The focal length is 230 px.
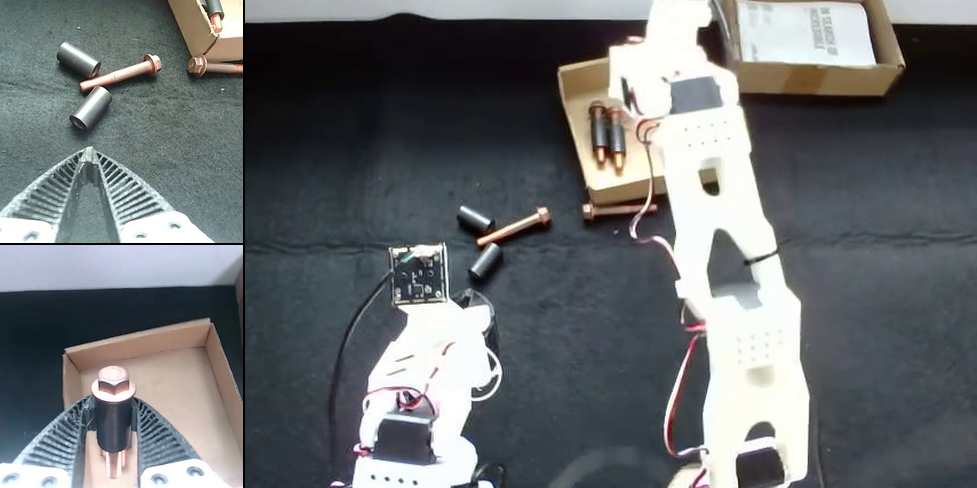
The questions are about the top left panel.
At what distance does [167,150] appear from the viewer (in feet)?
0.709

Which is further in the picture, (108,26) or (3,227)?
(108,26)

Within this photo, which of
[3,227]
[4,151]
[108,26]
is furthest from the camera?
[108,26]

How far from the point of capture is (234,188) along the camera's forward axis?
0.712ft

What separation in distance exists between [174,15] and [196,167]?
180mm

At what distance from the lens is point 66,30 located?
0.789 feet

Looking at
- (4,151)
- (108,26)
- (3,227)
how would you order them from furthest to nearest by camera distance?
(108,26), (4,151), (3,227)

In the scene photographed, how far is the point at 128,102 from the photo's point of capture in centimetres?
22.7

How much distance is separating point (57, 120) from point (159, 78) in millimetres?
115

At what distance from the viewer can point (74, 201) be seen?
9.9 centimetres

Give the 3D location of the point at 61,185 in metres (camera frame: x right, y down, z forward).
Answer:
(-0.025, 0.026, 0.095)

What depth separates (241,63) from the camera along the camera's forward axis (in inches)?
10.80

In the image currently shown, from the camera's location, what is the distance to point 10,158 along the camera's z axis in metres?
0.184

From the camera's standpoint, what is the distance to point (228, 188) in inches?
8.48

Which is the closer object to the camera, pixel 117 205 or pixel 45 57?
pixel 117 205

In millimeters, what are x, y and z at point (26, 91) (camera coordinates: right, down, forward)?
(-85, -28, 204)

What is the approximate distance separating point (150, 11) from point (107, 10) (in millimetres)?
53

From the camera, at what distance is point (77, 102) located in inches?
8.49

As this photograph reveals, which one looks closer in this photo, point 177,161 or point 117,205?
point 117,205

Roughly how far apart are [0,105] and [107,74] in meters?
0.100

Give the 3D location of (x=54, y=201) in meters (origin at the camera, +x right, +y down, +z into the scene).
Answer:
(-0.025, 0.030, 0.087)

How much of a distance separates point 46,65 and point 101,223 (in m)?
0.149

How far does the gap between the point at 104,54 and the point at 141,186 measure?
0.176 m
